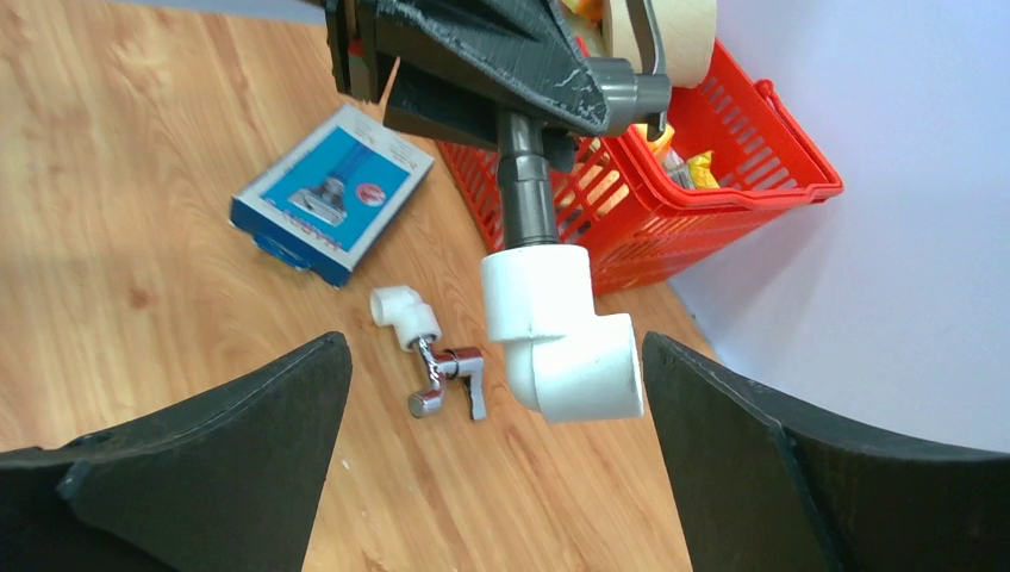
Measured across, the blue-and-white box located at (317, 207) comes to 11.3 centimeters.
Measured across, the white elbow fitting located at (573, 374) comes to 4.2 centimeters.
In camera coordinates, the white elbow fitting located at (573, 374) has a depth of 14.8 centimeters.
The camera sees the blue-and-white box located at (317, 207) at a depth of 46.1 centimeters.
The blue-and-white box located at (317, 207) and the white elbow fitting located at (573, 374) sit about 37.6 centimeters from each other.
